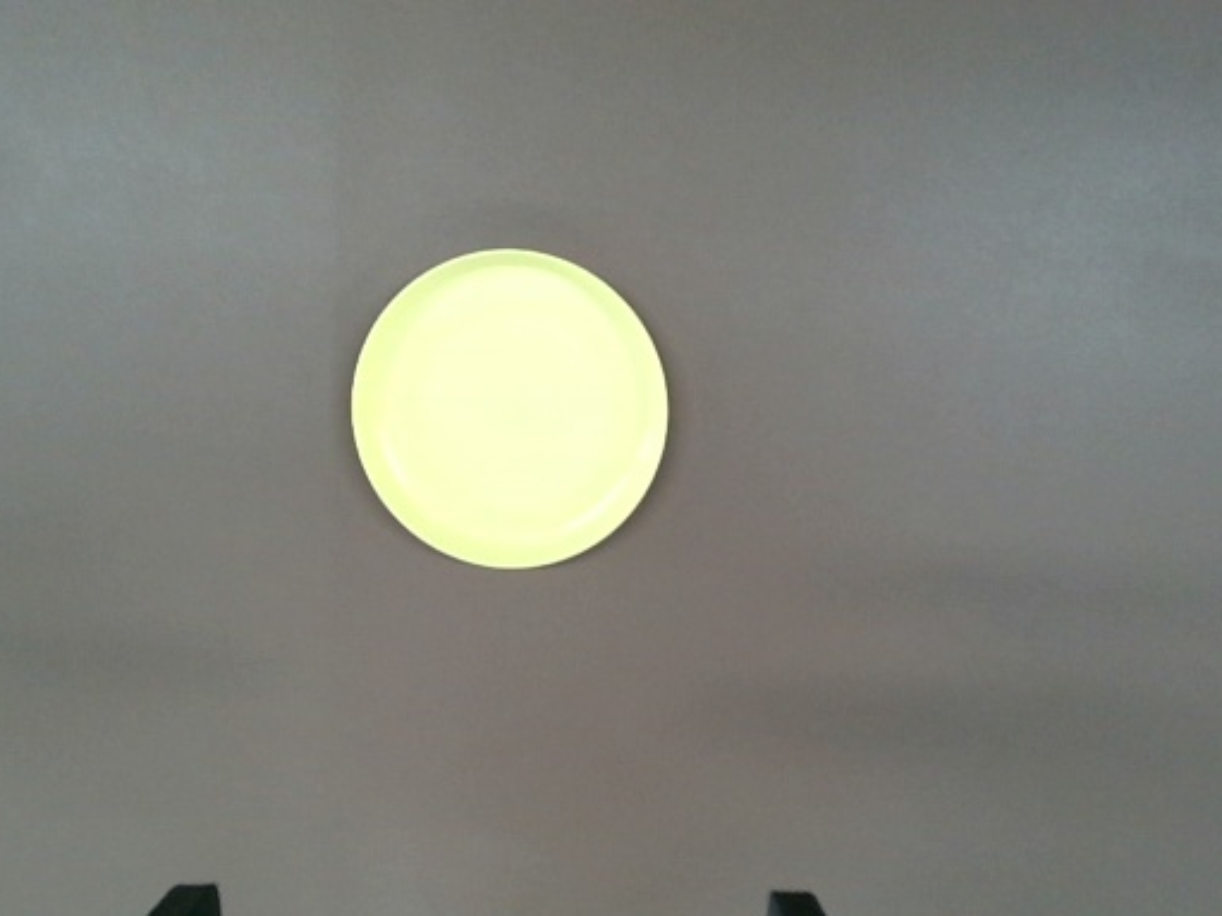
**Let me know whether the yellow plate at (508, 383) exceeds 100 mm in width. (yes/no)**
yes

